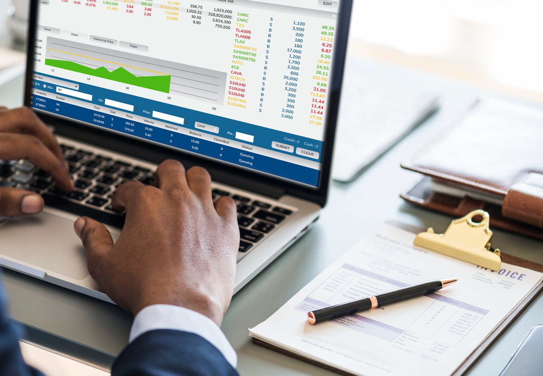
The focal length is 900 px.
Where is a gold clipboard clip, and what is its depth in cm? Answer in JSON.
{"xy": [464, 240], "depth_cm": 82.4}
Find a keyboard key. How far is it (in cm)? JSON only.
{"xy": [84, 210], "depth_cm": 85.2}
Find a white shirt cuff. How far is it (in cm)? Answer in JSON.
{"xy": [182, 324], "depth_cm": 65.9}
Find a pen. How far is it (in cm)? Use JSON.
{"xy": [378, 300], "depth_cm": 73.9}
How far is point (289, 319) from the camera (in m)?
0.726
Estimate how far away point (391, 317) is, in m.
0.730
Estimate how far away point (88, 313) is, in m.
0.733
